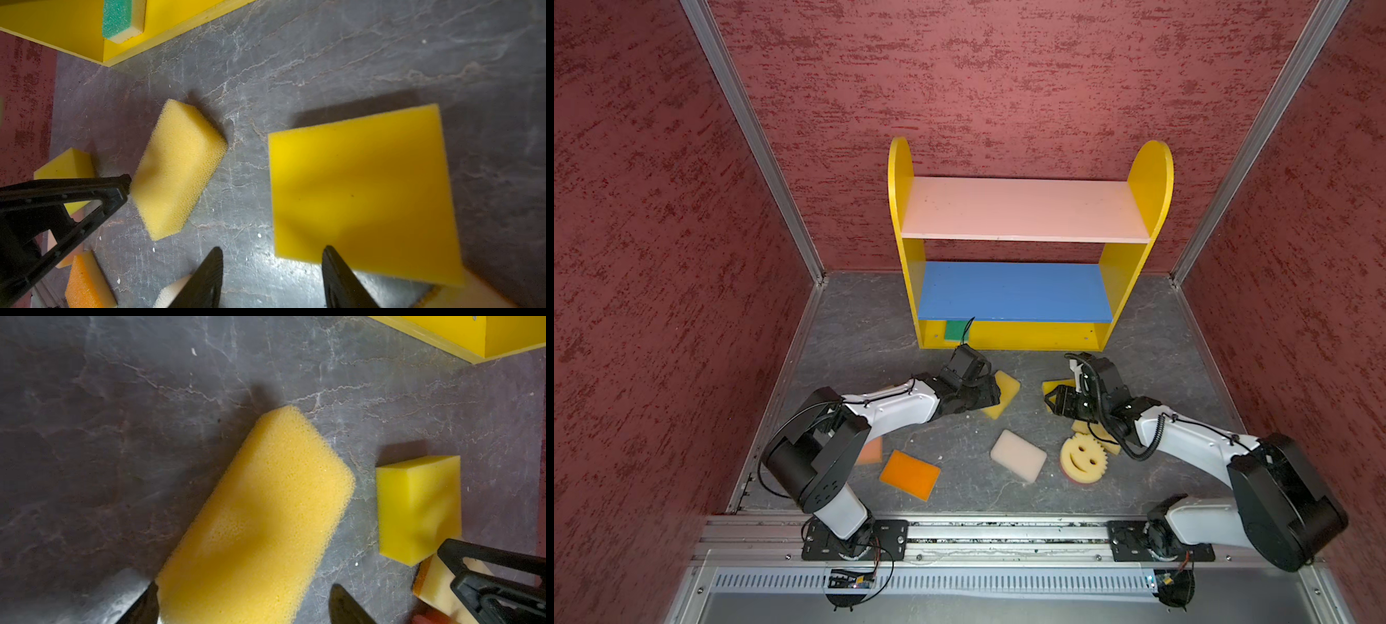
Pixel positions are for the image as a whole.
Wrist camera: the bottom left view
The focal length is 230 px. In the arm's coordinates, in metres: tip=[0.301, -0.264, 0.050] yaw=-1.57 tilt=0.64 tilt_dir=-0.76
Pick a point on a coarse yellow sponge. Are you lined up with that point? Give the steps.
Coarse yellow sponge: pixel (256, 532)
Going straight down, the gripper lands at: (228, 585)
Offset right in the picture ≈ 0.015 m
Offset up in the picture ≈ 0.020 m
Picture right, in the arm's axes = (cos(yaw), sin(yaw)) = (cos(-1.57), sin(-1.57)) = (0.001, -1.000)
Picture up, in the arm's axes = (-sin(yaw), cos(yaw)) = (1.000, 0.001)
Move = offset right × picture right + offset up × picture up = 0.015 × (0.001, -1.000) + 0.020 × (1.000, 0.001) = (0.020, -0.015) m
Goal = tip + move = (0.301, -0.264) + (0.020, -0.015) = (0.321, -0.279) m
Length of the move = √(0.020² + (-0.015)²) = 0.025 m
Lined up (within 0.02 m)? 0.025 ≥ 0.02, so no
